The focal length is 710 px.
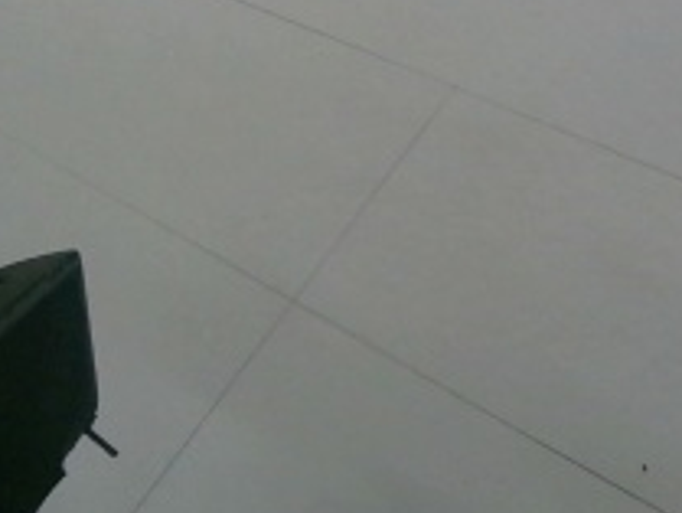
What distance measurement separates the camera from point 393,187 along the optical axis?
223 mm

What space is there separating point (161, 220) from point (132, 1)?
108 millimetres

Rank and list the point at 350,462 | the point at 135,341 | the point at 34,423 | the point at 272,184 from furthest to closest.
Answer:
the point at 272,184 → the point at 135,341 → the point at 350,462 → the point at 34,423

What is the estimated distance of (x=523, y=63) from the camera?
242 millimetres

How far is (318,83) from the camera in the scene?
24.8 cm

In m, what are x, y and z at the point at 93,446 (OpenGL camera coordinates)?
(-0.066, -0.051, -0.193)

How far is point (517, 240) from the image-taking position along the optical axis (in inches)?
8.19

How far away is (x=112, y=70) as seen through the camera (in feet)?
0.86

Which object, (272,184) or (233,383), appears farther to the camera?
(272,184)

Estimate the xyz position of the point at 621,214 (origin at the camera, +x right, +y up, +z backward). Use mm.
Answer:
(84, 13, -208)

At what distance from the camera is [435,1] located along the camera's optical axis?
0.26m

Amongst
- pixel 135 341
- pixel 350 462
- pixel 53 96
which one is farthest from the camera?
pixel 53 96

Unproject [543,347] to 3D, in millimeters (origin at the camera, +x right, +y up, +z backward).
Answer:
(55, -25, -191)

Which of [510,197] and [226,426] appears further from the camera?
[510,197]

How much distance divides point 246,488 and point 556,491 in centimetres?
7.7

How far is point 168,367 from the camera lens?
0.20 metres

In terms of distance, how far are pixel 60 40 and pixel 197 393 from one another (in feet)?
0.52

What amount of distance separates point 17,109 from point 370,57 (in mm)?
129

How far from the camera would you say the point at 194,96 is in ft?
0.83

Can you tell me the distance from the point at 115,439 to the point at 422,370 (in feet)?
0.28

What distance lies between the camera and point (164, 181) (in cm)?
23.5

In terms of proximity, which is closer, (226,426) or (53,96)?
(226,426)

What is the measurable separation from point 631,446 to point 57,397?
0.471 ft
